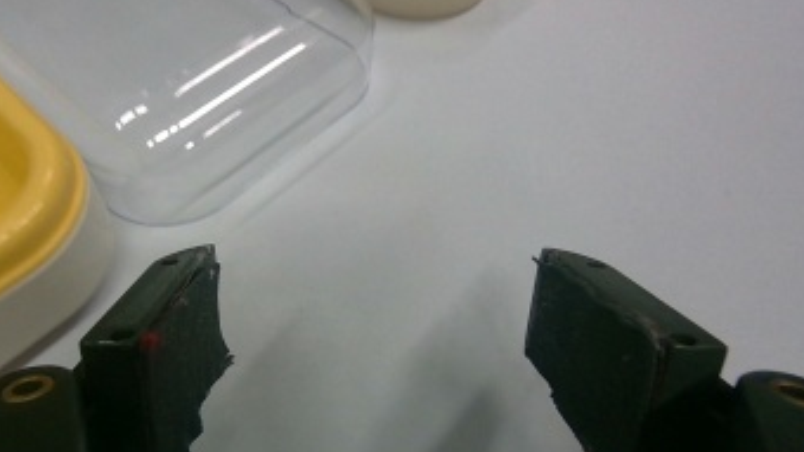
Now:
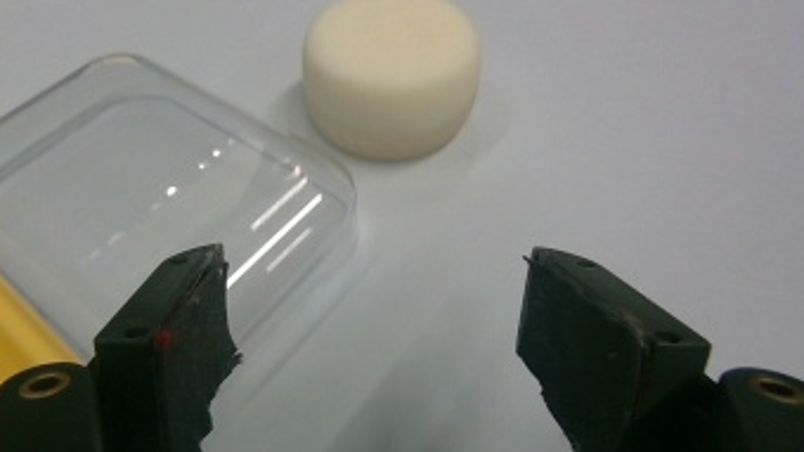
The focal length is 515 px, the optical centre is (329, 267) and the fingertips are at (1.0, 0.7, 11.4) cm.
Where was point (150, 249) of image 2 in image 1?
[143, 74]
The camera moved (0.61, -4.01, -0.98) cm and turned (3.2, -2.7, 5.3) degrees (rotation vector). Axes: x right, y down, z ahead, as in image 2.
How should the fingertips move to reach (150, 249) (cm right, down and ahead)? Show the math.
In image 1: (143, 74)
Lens distortion: small
Corrected for the turn = (143, 74) rotated by (-3.2, 2.7, -5.3) degrees = (158, 125)
Parallax in y = 125 − 249 = -124 px
Pixels from centre = 125 − 267 = -142 px
Depth = (focal length × move down − pixels from centre × move ahead) ÷ parallax = (515 × (-4.01) − (-142) × (-0.98)) ÷ (-124) = (-2065.15 − 139.16) ÷ (-124) = -2204.31 ÷ (-124) = 17.8 cm
Right of the camera = (x − centre x) × depth ÷ focal length = (150 − 329) × 17.8 ÷ 515 = -6.2 cm
Down from the camera = (y − centre y) × depth ÷ focal length = (249 − 267) × 17.8 ÷ 515 = -0.6 cm
Offset = (right, down, depth) − fingertips = (-6.2, -0.6, 17.8) − (1.0, 0.7, 11.4) = (-7.2, -1.3, 6.4) cm
Between the fingers? no
